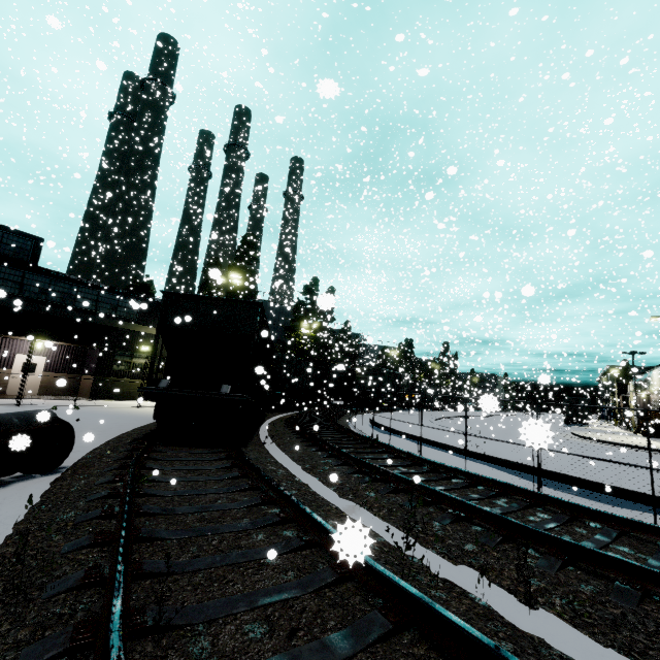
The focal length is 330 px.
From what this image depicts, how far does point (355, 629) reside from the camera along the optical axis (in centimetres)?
255

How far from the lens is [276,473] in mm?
7164

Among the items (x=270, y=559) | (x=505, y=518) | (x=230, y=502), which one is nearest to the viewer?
(x=270, y=559)

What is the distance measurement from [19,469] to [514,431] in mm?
31619

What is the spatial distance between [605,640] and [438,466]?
5.65 metres

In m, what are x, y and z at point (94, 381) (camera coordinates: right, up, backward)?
(-15.69, -3.40, -21.97)

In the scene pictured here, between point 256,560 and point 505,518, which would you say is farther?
point 505,518

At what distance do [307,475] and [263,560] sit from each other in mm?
4092

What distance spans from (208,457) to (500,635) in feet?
22.4

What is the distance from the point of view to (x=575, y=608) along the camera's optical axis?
3225 mm

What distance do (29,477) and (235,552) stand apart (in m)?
4.75

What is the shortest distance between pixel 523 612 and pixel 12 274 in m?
26.3

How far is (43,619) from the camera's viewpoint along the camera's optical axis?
7.95 feet

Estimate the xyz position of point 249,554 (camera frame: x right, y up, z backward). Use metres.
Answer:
(-0.88, -2.43, -3.57)

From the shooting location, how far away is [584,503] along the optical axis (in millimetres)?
7223

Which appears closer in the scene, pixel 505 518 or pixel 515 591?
pixel 515 591

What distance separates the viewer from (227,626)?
2516 mm

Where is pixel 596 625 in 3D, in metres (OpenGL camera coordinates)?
(2.44, -2.71, -3.02)

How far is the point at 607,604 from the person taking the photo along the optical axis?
3262 mm

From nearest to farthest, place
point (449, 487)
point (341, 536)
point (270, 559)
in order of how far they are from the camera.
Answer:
point (341, 536) → point (270, 559) → point (449, 487)

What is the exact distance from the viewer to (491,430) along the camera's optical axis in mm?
27219

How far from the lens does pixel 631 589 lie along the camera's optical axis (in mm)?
3396
